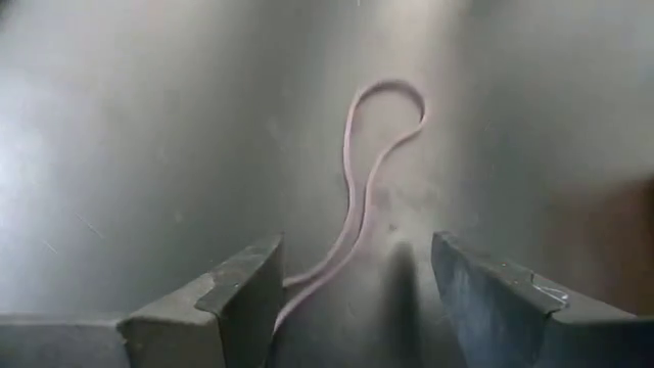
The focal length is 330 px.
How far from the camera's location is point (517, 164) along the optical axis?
5.45 inches

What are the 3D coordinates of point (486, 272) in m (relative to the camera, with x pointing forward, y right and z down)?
(0.075, 0.036, 0.019)

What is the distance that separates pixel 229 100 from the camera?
14.0 cm

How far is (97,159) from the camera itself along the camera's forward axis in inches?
5.04

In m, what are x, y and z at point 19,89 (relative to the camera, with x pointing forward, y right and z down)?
(0.135, -0.128, -0.041)

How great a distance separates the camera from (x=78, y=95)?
13.6 centimetres

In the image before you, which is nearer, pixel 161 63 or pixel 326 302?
pixel 326 302

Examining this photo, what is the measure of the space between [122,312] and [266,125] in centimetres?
8.5

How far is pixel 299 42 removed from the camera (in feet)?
0.50

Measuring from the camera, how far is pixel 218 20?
15.3 centimetres

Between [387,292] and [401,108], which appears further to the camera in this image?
[401,108]

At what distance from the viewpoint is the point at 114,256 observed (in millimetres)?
117

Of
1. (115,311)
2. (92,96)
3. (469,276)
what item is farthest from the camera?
(92,96)

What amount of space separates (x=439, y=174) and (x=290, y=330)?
83mm

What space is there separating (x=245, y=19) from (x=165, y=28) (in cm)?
3.7

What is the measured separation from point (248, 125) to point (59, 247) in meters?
0.08

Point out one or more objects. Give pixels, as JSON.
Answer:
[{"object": "thin dark brown rubber band", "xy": [368, 184]}]

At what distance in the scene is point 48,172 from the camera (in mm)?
125
